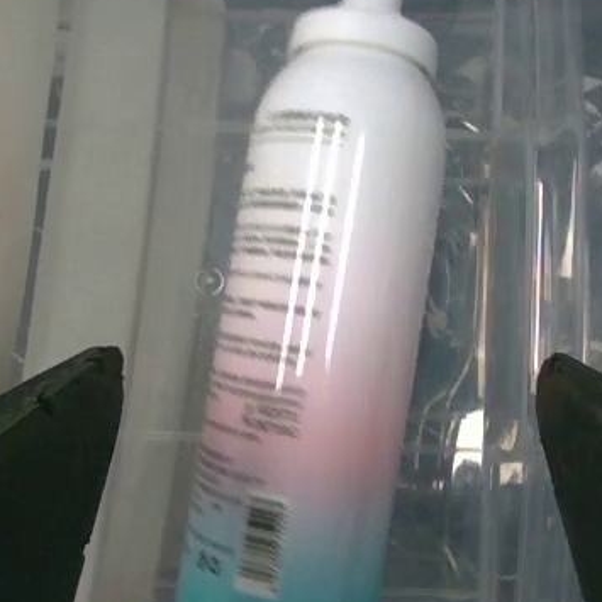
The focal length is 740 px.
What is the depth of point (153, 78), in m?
0.200
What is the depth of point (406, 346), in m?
0.153
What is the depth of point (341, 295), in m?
0.148
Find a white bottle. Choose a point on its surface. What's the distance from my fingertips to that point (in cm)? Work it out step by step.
Where the fingertips would meet: at (326, 367), depth ≈ 14.9 cm
White bottle: at (321, 189), depth ≈ 15.1 cm
Ahead = object depth - fingertip depth = 15.1 - 14.9 = 0.2 cm
Right of the fingertips ≈ -0.1 cm
Down from the fingertips ≈ -3.6 cm
Distance = √(ahead² + right² + down²) = √(0.2² + (-0.1)² + (-3.6)²) = 3.6 cm
